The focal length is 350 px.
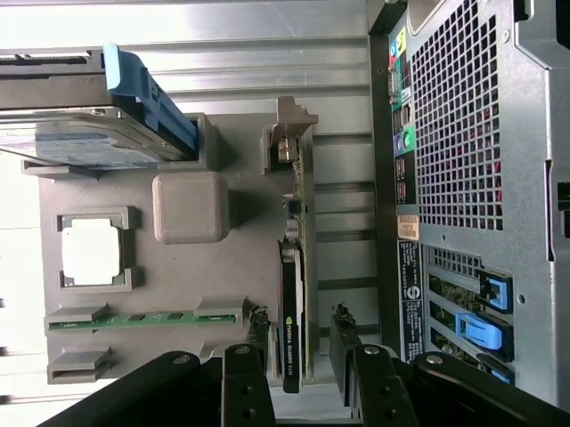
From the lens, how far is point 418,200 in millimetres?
233

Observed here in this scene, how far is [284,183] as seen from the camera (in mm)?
284

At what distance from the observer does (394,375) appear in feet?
0.295

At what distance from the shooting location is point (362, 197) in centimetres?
29.0

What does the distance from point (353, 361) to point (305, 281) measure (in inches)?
4.25

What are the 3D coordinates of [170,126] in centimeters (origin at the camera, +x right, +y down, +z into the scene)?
(-6.0, -4.8, 18.6)

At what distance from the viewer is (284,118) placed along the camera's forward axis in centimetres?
16.2

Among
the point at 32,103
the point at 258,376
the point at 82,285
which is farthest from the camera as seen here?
the point at 82,285

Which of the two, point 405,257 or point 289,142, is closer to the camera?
point 289,142

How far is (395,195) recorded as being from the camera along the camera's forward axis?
0.271 m

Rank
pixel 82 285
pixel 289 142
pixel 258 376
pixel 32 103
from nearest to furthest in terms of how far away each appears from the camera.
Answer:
pixel 258 376 → pixel 32 103 → pixel 289 142 → pixel 82 285

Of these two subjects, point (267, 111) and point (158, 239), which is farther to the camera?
point (267, 111)

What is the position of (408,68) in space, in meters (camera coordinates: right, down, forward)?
(0.084, -0.102, 0.236)

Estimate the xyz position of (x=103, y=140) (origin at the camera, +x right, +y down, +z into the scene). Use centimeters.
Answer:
(-9.0, -3.9, 17.4)

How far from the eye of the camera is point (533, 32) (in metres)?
0.136

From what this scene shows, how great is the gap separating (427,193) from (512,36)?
0.100m

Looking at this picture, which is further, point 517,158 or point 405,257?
point 405,257

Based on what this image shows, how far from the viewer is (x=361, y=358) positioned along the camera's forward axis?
3.94 inches

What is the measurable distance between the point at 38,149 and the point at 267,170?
138mm

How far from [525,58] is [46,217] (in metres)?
0.321

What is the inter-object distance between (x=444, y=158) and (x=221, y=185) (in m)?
0.128

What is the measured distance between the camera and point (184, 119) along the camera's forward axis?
0.215 meters

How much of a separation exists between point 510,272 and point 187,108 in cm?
25.0
